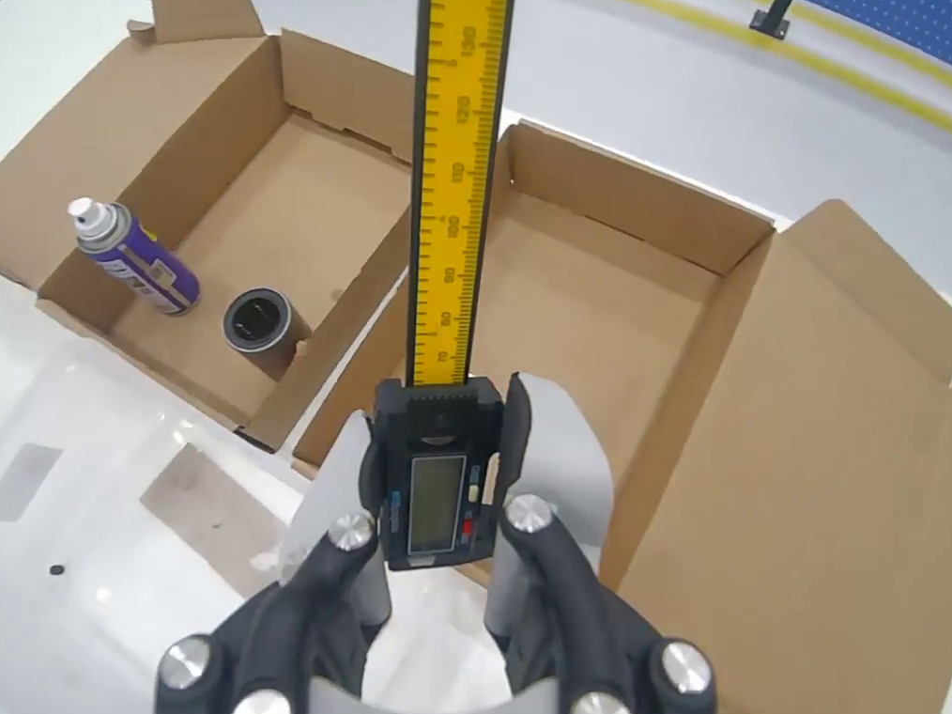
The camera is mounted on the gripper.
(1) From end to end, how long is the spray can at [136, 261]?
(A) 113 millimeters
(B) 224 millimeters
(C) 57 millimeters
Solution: (A) 113 millimeters
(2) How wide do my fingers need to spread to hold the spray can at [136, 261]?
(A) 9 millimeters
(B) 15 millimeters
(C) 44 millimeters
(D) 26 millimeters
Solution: (C) 44 millimeters
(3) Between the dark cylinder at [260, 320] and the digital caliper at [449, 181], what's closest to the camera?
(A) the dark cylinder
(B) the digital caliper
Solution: (B) the digital caliper
